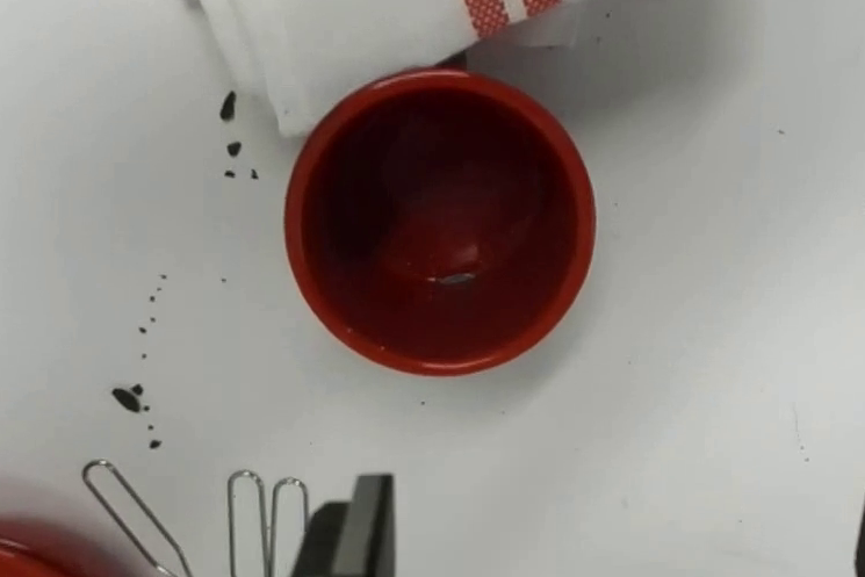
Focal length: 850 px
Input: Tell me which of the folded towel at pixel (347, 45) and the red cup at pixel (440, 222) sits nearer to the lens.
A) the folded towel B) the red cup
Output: A
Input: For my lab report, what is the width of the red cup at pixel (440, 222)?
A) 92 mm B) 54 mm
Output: A
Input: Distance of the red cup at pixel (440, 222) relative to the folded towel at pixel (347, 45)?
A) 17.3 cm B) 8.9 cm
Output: B
